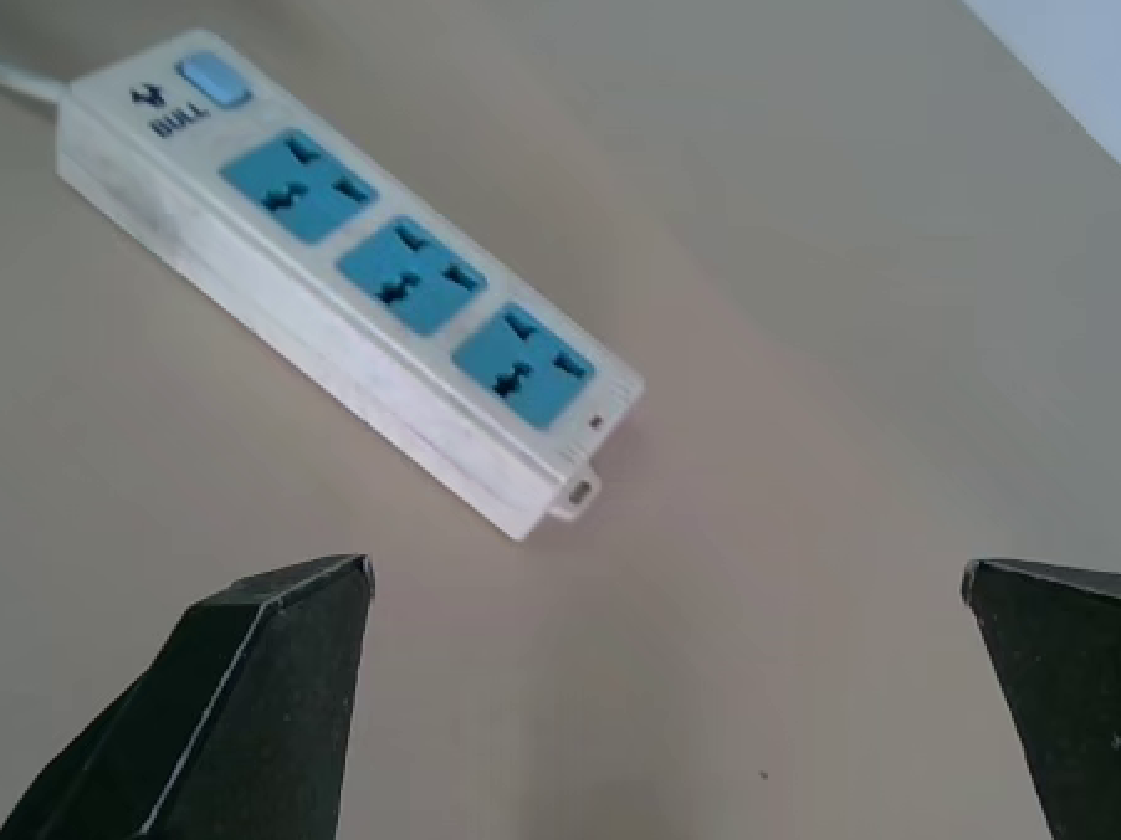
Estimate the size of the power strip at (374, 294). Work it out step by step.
True span ≈ 17.4 cm
Edges: (96, 73), (588, 465)
Span in the image = √((588 − 96)² + (465 − 73)²) = 629 px
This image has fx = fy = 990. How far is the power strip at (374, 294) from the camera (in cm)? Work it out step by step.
Distance from the camera = focal length × true span ÷ span in the image = 990 × 17.4 ÷ 629 = 27.4 cm
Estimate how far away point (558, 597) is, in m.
0.30
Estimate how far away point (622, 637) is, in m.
0.30
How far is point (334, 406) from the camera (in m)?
0.29
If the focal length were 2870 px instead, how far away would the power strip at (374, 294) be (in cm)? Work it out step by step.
Distance from the camera = focal length × true span ÷ span in the image = 2870 × 17.4 ÷ 629 = 79.4 cm
